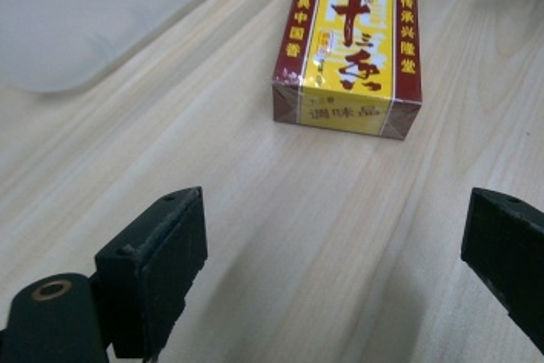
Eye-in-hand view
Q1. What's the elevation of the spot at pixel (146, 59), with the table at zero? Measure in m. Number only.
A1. 0.000

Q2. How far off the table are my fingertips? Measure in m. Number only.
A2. 0.015

